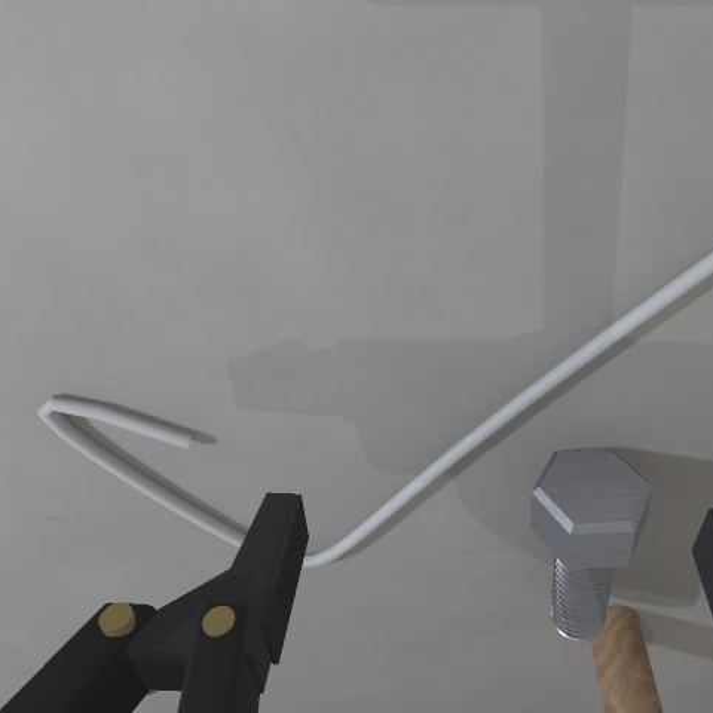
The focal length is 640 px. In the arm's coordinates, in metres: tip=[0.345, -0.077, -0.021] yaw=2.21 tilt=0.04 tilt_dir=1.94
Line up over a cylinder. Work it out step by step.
Cylinder: at (624, 664)
Where the gripper would land: (483, 322)
Gap right in the image ≈ 0.059 m
Gap up in the image ≈ -0.139 m
Image right, in the arm's axes = (cos(yaw), sin(yaw)) = (cos(2.21), sin(2.21)) = (-0.597, 0.803)
Image up, in the arm's axes = (-sin(yaw), cos(yaw)) = (-0.803, -0.597)
Move = gap right * image right + gap up * image up = 0.059 * (-0.597, 0.803) + (-0.139) * (-0.803, -0.597) = (0.076, 0.130) m
Goal = tip + move = (0.345, -0.077) + (0.076, 0.130) = (0.421, 0.053) m
Distance to move = sqrt(0.076^2 + 0.130^2) = 0.151 m
Lined up already (within 0.02 m)? 0.151 >= 0.02, so no
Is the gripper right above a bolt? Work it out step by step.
Bolt: at (587, 532)
Where the gripper would land: (483, 322)
Gap right in the image ≈ 0.030 m
Gap up in the image ≈ -0.048 m
Image right, in the arm's axes = (cos(yaw), sin(yaw)) = (cos(2.21), sin(2.21)) = (-0.597, 0.803)
Image up, in the arm's axes = (-sin(yaw), cos(yaw)) = (-0.803, -0.597)
Move = gap right * image right + gap up * image up = 0.030 * (-0.597, 0.803) + (-0.048) * (-0.803, -0.597) = (0.021, 0.053) m
Goal = tip + move = (0.345, -0.077) + (0.021, 0.053) = (0.366, -0.024) m
Distance to move = sqrt(0.021^2 + 0.053^2) = 0.057 m
Lined up (within 0.02 m)? 0.057 >= 0.02, so no
